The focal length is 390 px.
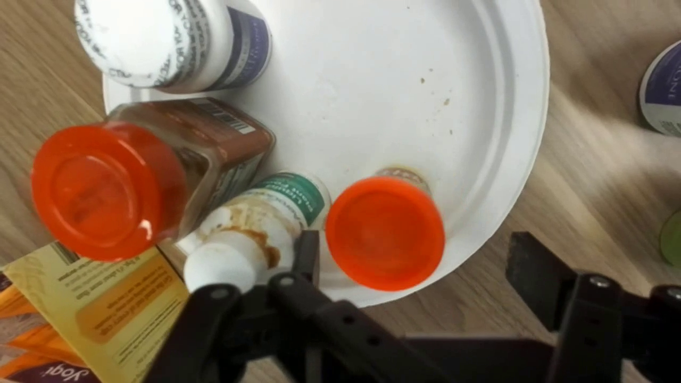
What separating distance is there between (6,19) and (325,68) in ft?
0.605

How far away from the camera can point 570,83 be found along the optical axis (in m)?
0.191

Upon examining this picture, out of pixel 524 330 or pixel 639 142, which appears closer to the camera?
pixel 639 142

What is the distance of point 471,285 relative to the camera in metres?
0.227

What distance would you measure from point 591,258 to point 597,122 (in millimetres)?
74

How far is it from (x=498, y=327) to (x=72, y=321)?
224 mm

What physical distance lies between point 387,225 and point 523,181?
7.5cm

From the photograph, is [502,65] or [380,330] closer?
[380,330]

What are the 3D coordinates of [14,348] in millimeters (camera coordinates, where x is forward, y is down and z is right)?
(206, 81, -173)

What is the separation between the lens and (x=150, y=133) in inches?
5.02

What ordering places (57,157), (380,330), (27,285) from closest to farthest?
(380,330) < (57,157) < (27,285)

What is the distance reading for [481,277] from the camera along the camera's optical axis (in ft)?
0.738

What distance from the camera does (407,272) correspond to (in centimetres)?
16.9

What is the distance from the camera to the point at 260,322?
4.39 inches

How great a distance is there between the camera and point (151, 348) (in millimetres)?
207

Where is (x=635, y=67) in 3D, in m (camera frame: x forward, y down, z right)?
(0.185, -0.060, 0.139)

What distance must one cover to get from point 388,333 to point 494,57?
14.4 cm

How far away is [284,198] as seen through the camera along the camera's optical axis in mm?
167

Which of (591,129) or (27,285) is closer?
(27,285)

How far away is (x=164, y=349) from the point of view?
8.9 cm

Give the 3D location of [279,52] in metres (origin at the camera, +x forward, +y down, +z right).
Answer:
(0.205, -0.074, -0.033)

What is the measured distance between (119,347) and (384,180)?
15.3cm

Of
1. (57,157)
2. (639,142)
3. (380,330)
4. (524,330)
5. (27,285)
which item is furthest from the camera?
(524,330)
